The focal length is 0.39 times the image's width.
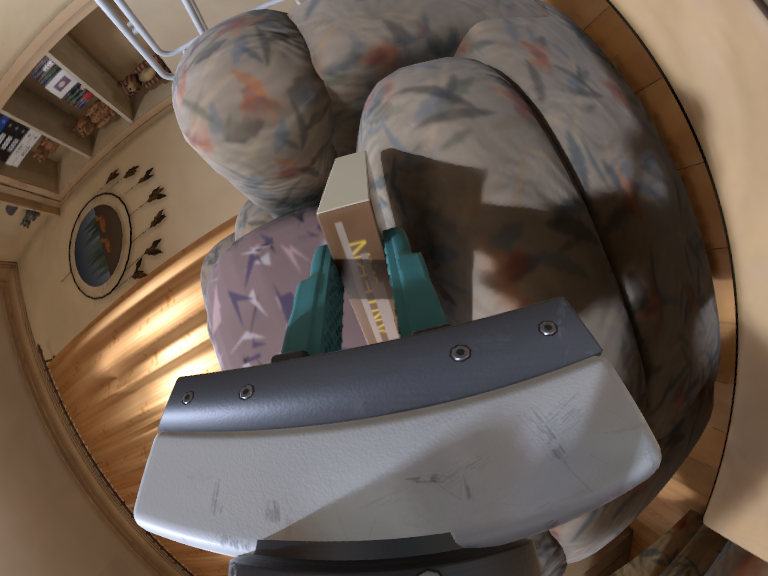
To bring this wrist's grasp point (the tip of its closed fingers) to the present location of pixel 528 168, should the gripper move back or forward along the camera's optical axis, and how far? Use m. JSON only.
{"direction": "forward", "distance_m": 0.043}

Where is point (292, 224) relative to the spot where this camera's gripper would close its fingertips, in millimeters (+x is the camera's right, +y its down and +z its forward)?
(-115, -69, 238)

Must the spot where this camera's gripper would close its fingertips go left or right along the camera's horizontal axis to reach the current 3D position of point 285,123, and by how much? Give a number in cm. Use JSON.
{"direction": "left", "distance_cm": 8.4}

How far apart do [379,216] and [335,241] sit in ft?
0.135

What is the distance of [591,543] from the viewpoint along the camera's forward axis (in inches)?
8.36

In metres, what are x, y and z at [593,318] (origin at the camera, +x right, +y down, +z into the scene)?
(0.165, 0.024, 0.193)

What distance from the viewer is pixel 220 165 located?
0.272 metres

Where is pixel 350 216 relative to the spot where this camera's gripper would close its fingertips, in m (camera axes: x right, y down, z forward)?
(-0.003, -0.012, -0.030)

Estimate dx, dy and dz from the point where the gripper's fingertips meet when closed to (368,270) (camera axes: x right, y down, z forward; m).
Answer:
(0.004, 0.010, -0.013)

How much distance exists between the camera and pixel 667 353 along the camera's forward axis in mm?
227

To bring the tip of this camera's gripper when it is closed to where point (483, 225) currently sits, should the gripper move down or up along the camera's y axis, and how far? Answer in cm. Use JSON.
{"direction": "up", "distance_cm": 2.5}

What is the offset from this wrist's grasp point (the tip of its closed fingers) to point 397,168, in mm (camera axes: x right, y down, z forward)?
(22, -78, 75)

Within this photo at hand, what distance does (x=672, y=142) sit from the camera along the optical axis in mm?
266

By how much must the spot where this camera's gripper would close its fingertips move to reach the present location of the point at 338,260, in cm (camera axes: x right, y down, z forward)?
(-1.0, 0.6, -1.7)

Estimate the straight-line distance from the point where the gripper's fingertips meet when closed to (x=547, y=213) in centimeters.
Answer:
14.4

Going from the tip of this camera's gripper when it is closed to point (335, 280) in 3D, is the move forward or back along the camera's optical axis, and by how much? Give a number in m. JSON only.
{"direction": "back", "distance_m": 0.023}

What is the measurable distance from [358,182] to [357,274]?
0.046 meters

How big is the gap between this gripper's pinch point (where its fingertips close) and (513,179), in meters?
0.127

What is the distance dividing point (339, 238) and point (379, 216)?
1.60 inches

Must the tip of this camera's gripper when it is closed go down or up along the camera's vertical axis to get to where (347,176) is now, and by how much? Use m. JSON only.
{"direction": "up", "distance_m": 0.043}
